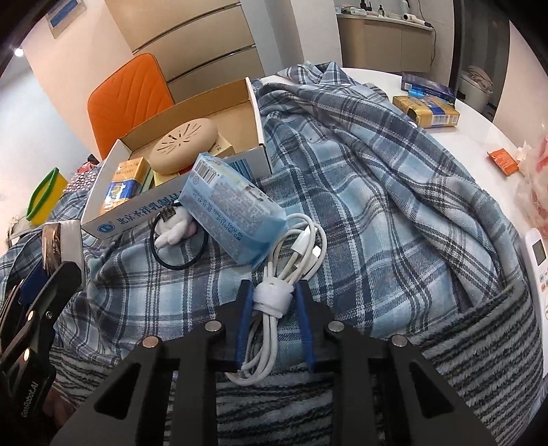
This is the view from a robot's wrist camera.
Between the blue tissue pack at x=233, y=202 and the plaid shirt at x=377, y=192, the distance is 101 mm.
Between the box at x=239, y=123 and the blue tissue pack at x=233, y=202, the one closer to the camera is the blue tissue pack.
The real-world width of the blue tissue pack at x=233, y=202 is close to 43 mm.
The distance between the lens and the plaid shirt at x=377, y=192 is 138 mm.
